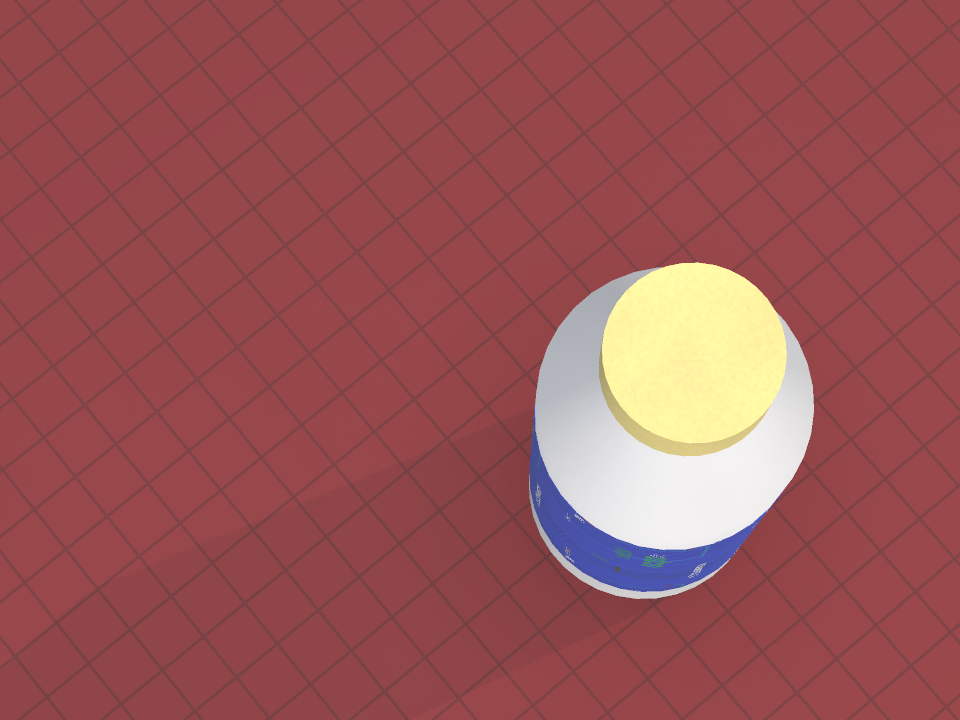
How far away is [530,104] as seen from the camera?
0.560 m

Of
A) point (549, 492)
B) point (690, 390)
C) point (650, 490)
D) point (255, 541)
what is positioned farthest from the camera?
point (255, 541)

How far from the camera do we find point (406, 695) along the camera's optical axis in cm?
53.3

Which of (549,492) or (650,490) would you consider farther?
(549,492)

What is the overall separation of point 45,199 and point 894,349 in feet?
0.633

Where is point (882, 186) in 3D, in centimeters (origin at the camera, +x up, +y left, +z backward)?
(3.9, -9.1, -55.5)

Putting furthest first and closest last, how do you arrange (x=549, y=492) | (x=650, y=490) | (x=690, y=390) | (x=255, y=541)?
(x=255, y=541)
(x=549, y=492)
(x=650, y=490)
(x=690, y=390)

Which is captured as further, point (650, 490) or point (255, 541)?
point (255, 541)

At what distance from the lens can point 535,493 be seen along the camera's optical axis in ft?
1.660

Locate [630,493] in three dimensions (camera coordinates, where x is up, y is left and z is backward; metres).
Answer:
(-0.023, -0.026, -0.429)

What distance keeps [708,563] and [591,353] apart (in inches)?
3.23

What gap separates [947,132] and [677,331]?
17.9 centimetres

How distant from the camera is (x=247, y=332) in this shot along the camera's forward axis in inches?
21.63

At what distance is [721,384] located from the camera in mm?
399

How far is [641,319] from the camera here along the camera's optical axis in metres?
0.402

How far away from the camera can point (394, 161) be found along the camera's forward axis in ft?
1.828

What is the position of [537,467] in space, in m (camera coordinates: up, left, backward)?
(-0.021, -0.011, -0.476)

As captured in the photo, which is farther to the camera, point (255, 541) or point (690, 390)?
point (255, 541)

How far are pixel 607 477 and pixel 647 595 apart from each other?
0.107 metres

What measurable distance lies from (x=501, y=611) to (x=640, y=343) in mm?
149

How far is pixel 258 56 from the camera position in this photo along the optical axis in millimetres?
562

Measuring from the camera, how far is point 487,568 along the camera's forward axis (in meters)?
0.539
